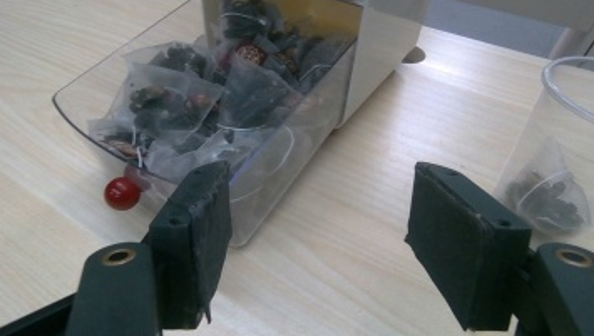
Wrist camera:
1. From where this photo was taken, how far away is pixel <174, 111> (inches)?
The depth is 8.0 in.
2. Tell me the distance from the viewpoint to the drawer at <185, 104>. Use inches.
Depth: 8.2 in.
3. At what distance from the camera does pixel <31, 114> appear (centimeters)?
I'd say 27.1 cm.
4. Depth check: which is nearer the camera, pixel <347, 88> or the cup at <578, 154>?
The cup at <578, 154> is closer.
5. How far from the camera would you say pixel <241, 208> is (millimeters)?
Around 174 mm.
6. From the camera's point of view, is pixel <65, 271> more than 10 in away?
no
